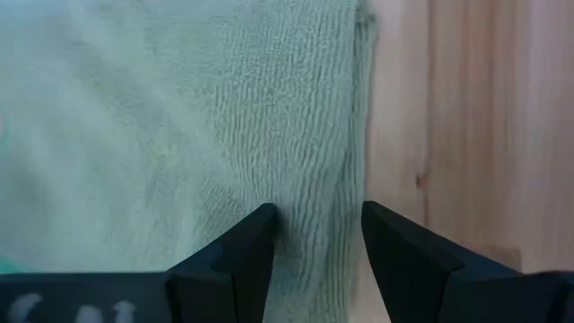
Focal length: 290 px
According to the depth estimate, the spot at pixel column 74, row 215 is 16.0 centimeters from the camera.
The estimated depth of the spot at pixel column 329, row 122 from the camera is 12.1 centimeters.
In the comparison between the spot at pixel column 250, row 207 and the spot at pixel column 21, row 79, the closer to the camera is the spot at pixel column 250, row 207.
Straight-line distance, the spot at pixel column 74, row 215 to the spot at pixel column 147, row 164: 5.7 centimeters.
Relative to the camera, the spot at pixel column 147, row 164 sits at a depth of 14.7 centimeters.
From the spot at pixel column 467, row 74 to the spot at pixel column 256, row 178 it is 9.4 centimeters.
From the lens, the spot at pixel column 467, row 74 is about 11.1 centimeters away.
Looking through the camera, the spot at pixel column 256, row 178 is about 12.9 centimeters away.
